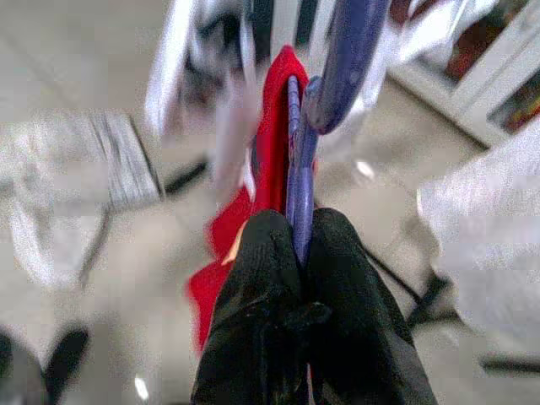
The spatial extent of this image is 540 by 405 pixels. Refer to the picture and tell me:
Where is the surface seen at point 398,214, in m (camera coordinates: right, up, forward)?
(0.370, -0.045, 0.965)

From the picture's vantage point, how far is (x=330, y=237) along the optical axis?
7.6 centimetres

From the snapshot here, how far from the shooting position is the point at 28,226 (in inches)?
31.15

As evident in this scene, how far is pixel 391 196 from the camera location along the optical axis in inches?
39.00

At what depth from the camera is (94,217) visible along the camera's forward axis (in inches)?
32.62

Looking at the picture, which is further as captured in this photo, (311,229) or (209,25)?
(209,25)

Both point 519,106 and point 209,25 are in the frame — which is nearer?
point 209,25

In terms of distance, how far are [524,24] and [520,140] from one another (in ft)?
1.93

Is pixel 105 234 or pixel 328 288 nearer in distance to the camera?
pixel 328 288

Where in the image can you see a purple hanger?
(325,76)

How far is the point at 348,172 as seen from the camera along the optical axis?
1007 mm

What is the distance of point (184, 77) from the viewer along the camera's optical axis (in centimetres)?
32.5

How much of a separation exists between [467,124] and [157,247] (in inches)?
40.76

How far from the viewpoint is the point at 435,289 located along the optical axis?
2.816 ft

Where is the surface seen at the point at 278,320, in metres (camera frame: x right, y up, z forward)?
(0.002, -0.021, 0.058)

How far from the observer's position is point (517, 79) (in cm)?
92.6

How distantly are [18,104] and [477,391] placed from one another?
142.5 centimetres

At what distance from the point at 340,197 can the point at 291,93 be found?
85.2cm
